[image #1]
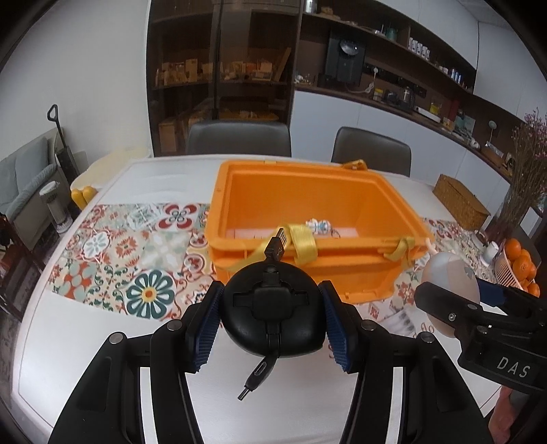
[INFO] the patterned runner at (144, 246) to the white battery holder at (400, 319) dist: 19 inches
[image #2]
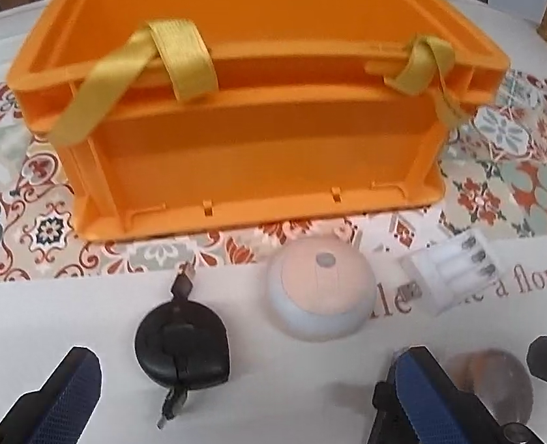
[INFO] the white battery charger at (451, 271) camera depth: 11 inches
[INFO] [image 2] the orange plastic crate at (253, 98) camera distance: 8 inches
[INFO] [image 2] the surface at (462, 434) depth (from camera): 3 inches
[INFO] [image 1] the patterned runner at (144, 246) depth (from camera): 14 inches
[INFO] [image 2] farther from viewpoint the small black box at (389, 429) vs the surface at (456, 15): the surface at (456, 15)
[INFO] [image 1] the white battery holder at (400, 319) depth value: 11 inches
